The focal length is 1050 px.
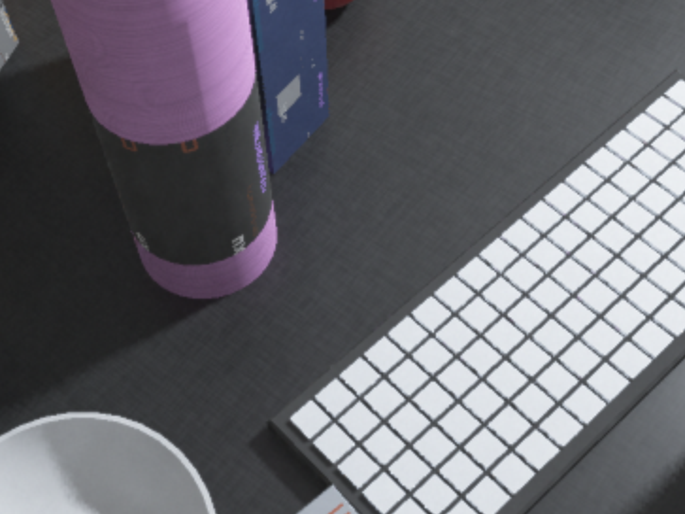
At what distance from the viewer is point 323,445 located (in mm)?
570

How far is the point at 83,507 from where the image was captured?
56.5cm

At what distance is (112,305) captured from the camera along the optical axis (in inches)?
25.04

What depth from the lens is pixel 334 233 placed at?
66.0cm

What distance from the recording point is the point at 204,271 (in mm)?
610

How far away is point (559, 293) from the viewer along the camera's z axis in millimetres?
616

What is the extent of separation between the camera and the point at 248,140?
1.772 feet

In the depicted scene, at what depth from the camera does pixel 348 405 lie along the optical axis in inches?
22.95

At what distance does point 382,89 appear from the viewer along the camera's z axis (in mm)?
720
